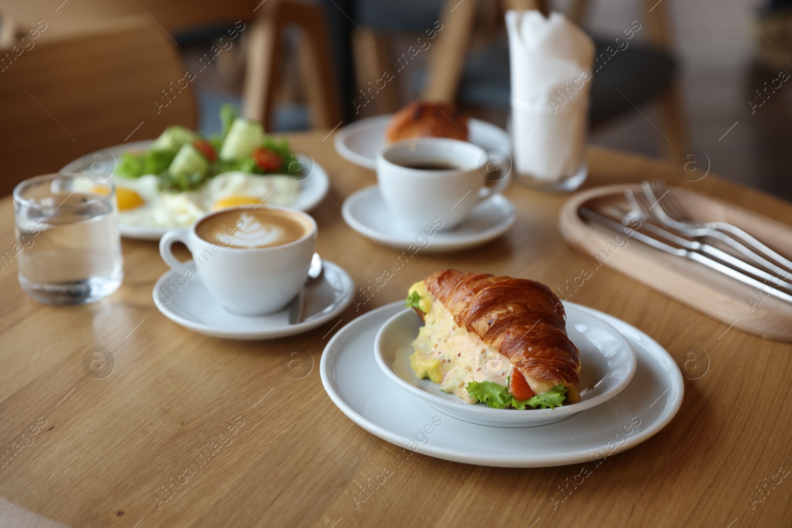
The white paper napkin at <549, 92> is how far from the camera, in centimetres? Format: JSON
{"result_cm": 100.5}
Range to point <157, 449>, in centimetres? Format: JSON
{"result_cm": 65.4}
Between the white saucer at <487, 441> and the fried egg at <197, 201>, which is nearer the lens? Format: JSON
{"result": "white saucer"}
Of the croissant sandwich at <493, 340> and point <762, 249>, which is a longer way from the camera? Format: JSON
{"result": "point <762, 249>"}
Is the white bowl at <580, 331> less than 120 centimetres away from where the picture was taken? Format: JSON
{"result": true}
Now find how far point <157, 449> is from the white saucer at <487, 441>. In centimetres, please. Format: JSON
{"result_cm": 20.4}
